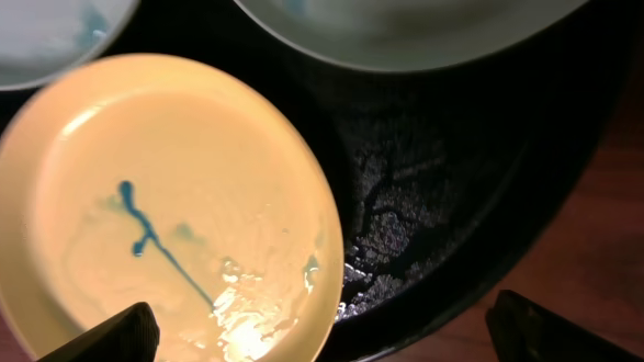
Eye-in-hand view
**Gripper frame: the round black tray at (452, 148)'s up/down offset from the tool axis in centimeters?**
up by 2.3 cm

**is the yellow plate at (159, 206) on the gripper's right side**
no

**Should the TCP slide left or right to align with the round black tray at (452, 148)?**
right

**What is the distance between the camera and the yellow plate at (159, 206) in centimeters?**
18.4 cm

